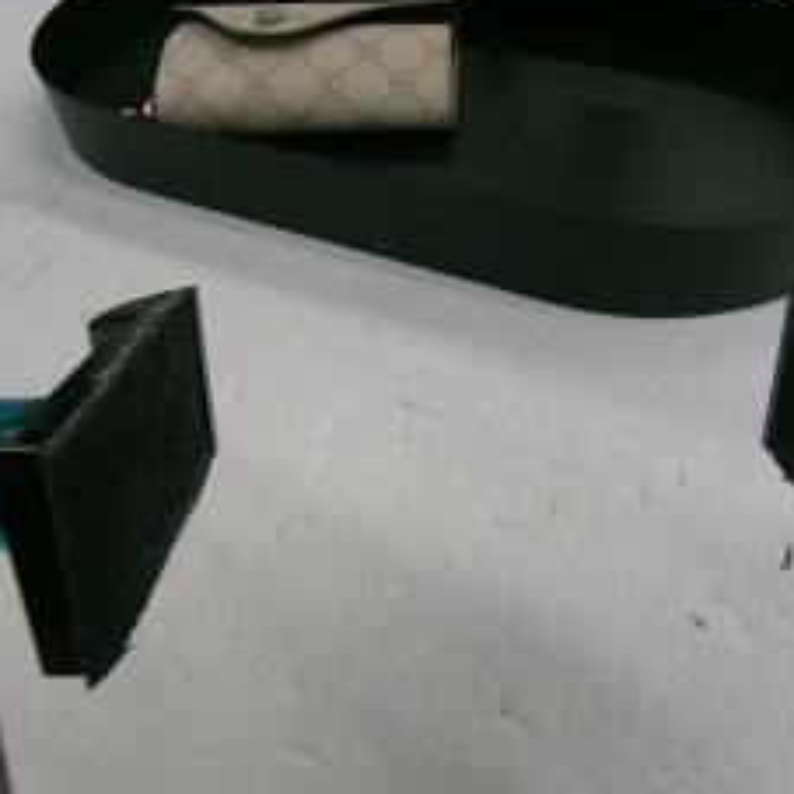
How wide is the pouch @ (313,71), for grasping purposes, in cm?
4.1
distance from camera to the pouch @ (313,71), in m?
0.248
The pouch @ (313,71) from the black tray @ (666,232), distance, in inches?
5.2
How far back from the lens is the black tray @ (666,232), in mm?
182
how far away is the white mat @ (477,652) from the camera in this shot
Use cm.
14.1
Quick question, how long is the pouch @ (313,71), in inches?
3.9
